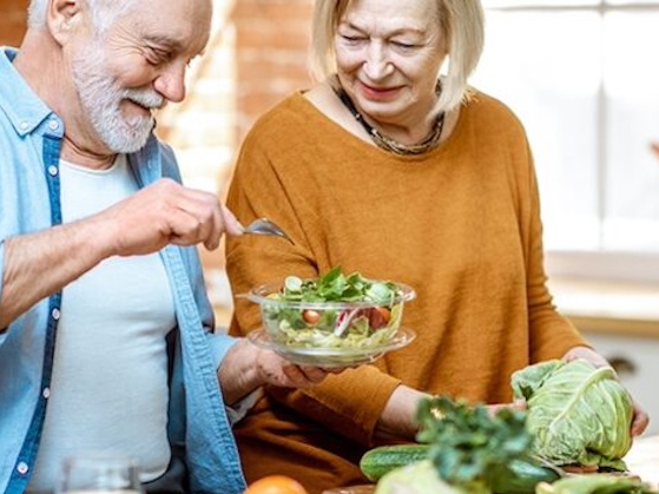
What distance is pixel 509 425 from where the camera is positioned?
174 cm

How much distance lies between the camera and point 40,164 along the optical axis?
250 centimetres

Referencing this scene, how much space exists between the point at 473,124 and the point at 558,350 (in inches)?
17.2

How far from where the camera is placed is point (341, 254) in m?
2.81

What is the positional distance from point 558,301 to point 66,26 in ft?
7.24

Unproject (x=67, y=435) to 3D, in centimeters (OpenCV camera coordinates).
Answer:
(-38, 28, 248)

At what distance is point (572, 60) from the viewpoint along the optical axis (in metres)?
4.69

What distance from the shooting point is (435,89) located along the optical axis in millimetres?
3027

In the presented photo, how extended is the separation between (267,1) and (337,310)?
2.68m

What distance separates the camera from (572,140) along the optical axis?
4.74m

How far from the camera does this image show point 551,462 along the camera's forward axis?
7.90ft

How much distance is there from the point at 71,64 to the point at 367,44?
1.76 ft

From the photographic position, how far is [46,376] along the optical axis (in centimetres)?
245

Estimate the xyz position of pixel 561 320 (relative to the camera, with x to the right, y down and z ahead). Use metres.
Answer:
(0.42, 0.13, 3.06)

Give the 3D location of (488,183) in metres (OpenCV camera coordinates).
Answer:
(0.29, -0.11, 3.01)

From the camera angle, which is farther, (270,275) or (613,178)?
(613,178)

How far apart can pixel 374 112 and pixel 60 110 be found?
0.57m

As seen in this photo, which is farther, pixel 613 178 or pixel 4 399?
pixel 613 178

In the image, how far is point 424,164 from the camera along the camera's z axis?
2.96 m

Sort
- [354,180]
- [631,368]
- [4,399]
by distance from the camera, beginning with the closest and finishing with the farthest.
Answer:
[4,399], [354,180], [631,368]

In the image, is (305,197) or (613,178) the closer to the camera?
(305,197)

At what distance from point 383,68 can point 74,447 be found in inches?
31.8

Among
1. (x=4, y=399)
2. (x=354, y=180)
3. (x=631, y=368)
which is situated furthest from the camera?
(x=631, y=368)
